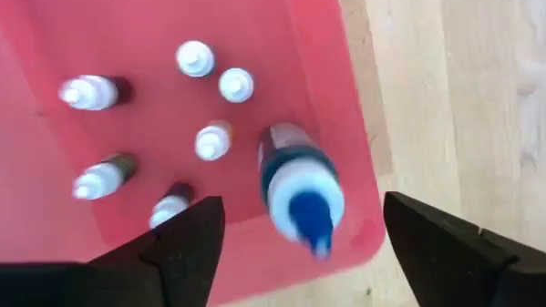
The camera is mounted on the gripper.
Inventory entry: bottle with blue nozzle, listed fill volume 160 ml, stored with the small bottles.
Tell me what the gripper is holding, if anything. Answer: The gripper isn't holding anything.
Please report the distance between the lens and the bigger blue-tipped bottle at (x=299, y=192). Answer in a sentence. Answer: The camera's distance to the bigger blue-tipped bottle at (x=299, y=192) comes out to 107 millimetres.
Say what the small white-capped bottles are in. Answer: The small white-capped bottles are in a red tray.
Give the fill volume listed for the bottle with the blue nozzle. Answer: The listed fill volume is 160 ml.
Is the spot at pixel (x=509, y=37) farther from the camera than the spot at pixel (x=530, y=211), or is it the other way around? Answer in a sentence. Answer: Checking the spot at pixel (x=509, y=37) against the spot at pixel (x=530, y=211), the farther from the camera turns out to be the spot at pixel (x=530, y=211).
What depth does the camera see the spot at pixel (x=525, y=74) at? Answer in a sentence. Answer: From the viewpoint of this photo, the spot at pixel (x=525, y=74) is 198 millimetres away.
Could you estimate how much farther the spot at pixel (x=96, y=239) is from the camera than the spot at pixel (x=498, y=254)? Answer in a sentence. Answer: From the camera, the spot at pixel (x=96, y=239) is more distant than the spot at pixel (x=498, y=254) by 146 millimetres.
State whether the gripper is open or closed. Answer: It is open.
